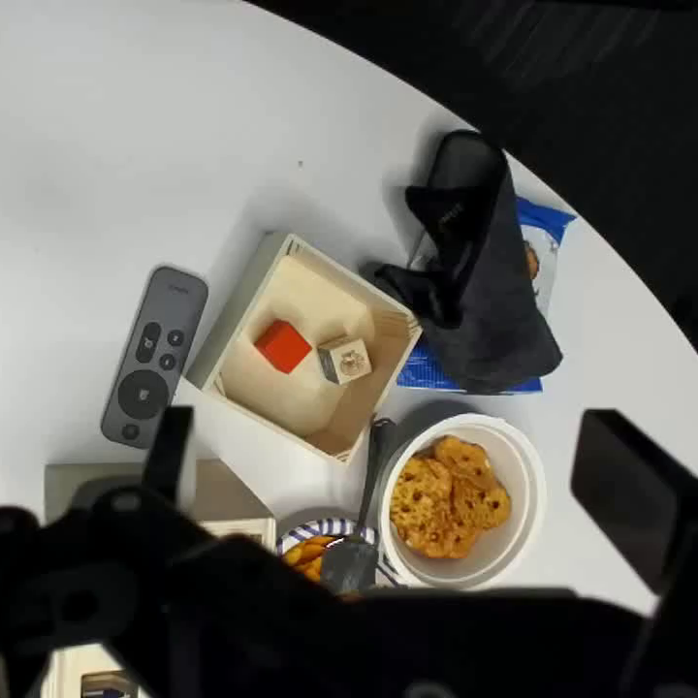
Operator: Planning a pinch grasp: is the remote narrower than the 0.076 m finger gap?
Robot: yes
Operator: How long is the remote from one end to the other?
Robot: about 0.141 m
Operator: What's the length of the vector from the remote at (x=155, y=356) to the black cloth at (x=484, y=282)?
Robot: about 0.262 m
